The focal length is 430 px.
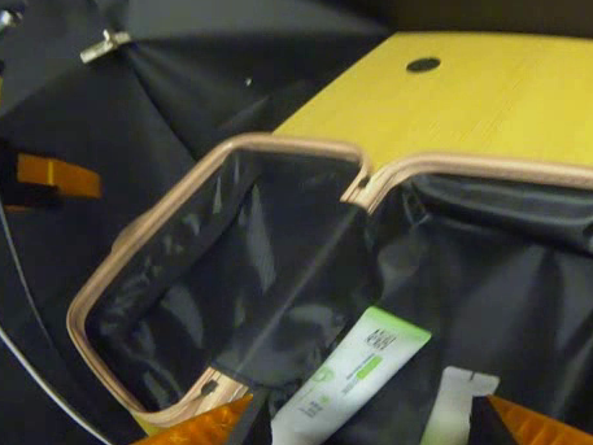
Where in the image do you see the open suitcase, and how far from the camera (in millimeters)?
(435, 175), 323 millimeters

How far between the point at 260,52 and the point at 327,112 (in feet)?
0.741

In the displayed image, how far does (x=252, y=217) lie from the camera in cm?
46.6

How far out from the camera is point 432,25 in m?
0.596

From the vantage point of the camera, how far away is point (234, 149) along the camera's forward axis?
0.487 metres

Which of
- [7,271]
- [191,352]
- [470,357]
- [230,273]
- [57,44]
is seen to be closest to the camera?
[470,357]

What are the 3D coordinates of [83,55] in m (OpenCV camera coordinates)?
(-0.404, -0.342, 0.640)

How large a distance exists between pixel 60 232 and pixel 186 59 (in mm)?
486

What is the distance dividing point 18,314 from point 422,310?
90.5 cm

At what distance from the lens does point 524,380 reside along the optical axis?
232 mm

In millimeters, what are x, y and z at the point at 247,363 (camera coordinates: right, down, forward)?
(-37, 111, 274)

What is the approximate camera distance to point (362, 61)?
681 millimetres

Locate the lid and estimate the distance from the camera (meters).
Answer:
(214, 266), 0.445 meters

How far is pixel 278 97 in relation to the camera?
773 millimetres

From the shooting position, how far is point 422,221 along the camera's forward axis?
0.355 metres

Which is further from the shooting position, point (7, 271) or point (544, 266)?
point (7, 271)

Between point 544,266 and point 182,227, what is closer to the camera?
point 544,266

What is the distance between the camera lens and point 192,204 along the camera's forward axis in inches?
18.27
